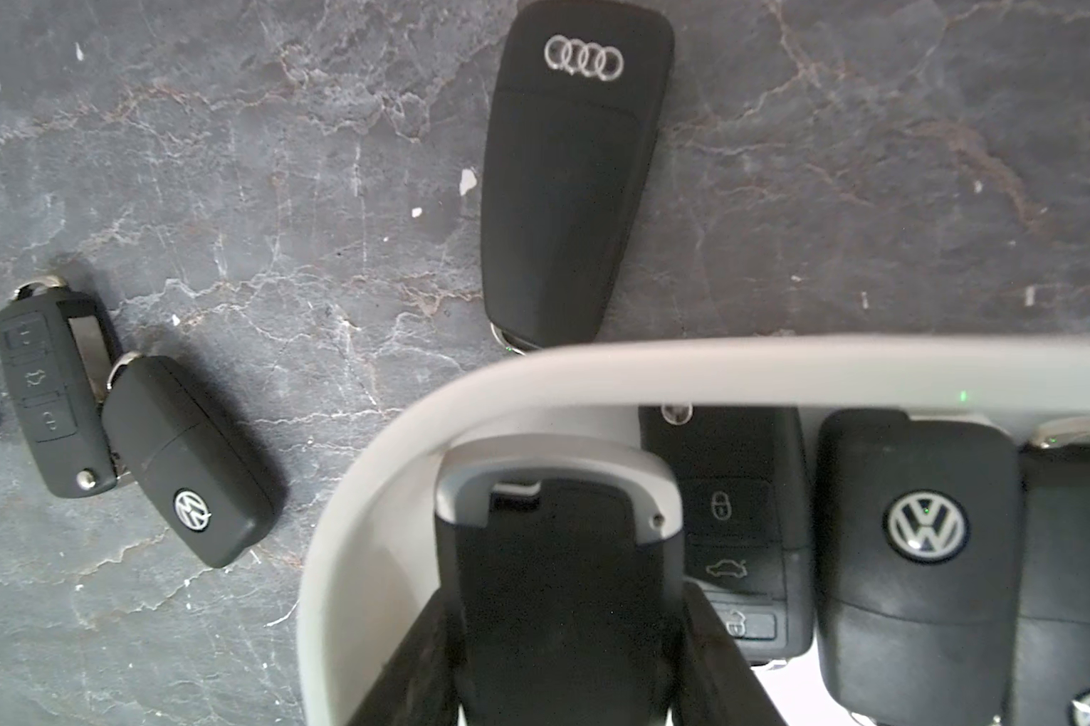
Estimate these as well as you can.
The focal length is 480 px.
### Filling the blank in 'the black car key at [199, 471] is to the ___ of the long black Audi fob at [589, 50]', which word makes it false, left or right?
Right

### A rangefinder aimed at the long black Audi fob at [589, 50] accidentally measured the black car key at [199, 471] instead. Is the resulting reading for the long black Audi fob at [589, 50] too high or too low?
Too high

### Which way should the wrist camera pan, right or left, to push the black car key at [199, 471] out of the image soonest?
Right

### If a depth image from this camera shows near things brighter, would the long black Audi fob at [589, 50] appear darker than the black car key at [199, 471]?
No

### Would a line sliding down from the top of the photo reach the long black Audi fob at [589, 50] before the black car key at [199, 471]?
Yes

